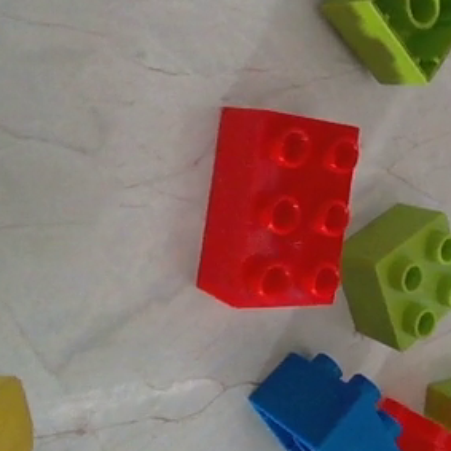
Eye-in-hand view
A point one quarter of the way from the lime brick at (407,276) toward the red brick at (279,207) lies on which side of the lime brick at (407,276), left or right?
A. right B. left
B

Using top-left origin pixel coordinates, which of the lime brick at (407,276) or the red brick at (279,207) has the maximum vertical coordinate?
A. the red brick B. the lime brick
B

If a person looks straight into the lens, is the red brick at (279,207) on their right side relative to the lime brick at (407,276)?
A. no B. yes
B

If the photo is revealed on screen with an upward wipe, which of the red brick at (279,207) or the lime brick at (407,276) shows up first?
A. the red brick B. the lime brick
B

